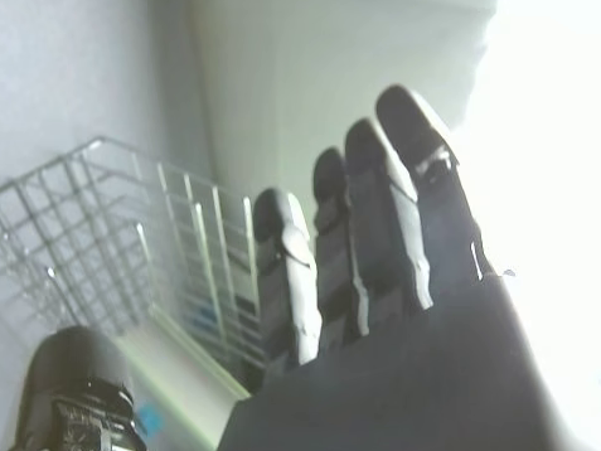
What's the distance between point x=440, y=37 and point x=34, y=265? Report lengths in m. 0.372 m.
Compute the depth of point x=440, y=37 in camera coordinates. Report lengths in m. 0.341 m.
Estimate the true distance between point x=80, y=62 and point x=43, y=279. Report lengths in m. 0.171 m.
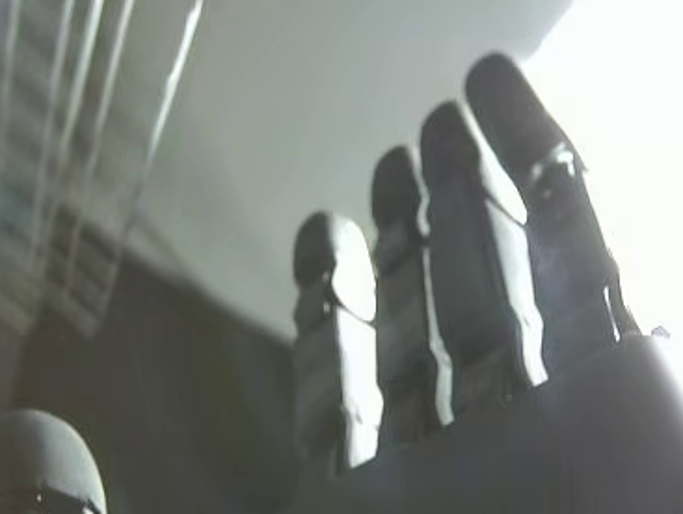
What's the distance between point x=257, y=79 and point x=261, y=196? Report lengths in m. 0.092 m.
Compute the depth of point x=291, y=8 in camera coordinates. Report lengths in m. 0.408 m.
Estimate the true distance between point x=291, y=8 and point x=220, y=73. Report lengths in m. 0.073 m.
